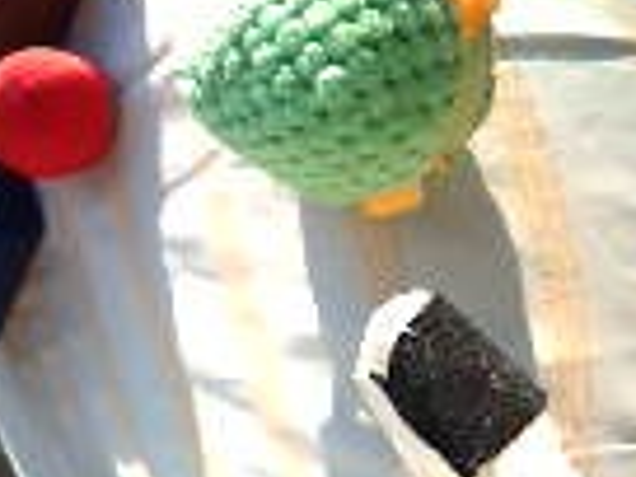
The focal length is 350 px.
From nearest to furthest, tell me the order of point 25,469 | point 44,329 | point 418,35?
point 418,35 → point 44,329 → point 25,469

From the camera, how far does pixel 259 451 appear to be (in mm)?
160

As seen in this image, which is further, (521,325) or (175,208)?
(175,208)

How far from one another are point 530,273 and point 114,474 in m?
0.313

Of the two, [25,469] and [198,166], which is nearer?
[198,166]

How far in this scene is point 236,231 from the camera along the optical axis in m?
0.162

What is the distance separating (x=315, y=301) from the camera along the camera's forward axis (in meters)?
0.148

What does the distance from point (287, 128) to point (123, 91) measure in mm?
166

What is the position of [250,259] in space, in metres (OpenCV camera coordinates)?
(-0.030, 0.009, 0.160)

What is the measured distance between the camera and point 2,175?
0.210m

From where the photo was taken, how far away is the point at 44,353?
0.791ft

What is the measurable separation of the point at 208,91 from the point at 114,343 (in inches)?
7.33

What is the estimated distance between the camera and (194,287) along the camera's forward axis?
17.3 centimetres

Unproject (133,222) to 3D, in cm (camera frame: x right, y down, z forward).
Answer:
(-10.4, -1.3, 18.9)

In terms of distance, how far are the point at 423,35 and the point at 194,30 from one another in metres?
0.149

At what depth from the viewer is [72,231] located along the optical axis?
21.3 cm

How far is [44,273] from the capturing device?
0.759ft

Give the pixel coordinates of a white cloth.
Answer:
(619, 198)
